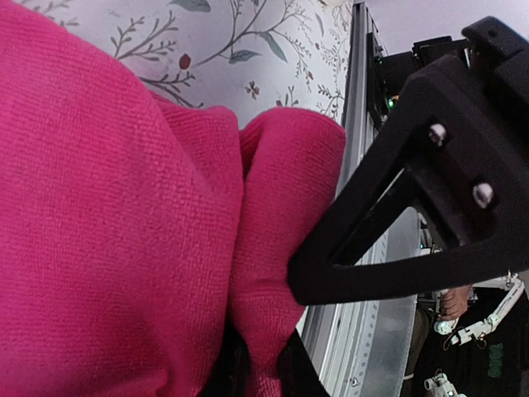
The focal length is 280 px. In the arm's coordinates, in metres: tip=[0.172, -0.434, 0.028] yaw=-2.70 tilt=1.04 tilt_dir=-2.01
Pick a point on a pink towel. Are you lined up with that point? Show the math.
Pink towel: pixel (154, 221)
Spot straight below the gripper: (246, 332)
Gap right in the picture ≈ -0.042 m
Gap up in the picture ≈ 0.041 m
Picture right, in the arm's axes = (cos(yaw), sin(yaw)) = (cos(-2.70), sin(-2.70)) = (-0.904, -0.427)
Picture up, in the arm's axes = (-sin(yaw), cos(yaw)) = (0.427, -0.904)
Move = gap right × picture right + gap up × picture up = -0.042 × (-0.904, -0.427) + 0.041 × (0.427, -0.904) = (0.055, -0.019) m
Target = tip + move = (0.172, -0.434) + (0.055, -0.019) = (0.227, -0.453) m
Length of the move = √(0.055² + (-0.019)²) = 0.058 m
Lined up (within 0.02 m)? 0.058 ≥ 0.02, so no
